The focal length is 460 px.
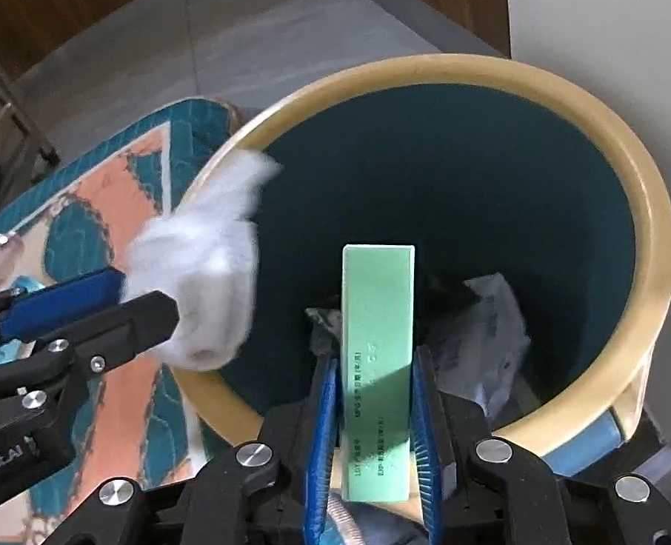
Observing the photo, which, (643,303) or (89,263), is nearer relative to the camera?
(643,303)

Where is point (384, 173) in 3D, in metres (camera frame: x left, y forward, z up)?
(-0.035, 0.323, 0.071)

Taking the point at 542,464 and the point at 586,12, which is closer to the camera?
the point at 542,464

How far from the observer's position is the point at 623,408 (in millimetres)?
129

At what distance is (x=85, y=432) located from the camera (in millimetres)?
224

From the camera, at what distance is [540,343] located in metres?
0.353

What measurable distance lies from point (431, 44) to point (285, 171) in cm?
59.6

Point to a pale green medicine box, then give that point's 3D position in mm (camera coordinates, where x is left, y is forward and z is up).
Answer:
[379, 305], at (-11, 111, -8)

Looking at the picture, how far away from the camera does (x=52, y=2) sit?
120.5 centimetres

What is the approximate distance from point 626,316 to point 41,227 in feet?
1.461

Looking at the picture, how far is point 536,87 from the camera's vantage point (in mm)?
227

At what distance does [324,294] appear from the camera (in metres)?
0.361

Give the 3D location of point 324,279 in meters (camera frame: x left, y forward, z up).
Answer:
(0.009, 0.356, -0.005)

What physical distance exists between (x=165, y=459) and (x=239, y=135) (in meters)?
0.194

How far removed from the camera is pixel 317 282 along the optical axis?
0.354 metres

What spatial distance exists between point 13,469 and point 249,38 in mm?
1089

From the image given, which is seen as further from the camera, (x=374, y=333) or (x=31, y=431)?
(x=374, y=333)

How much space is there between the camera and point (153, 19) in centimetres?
134.2
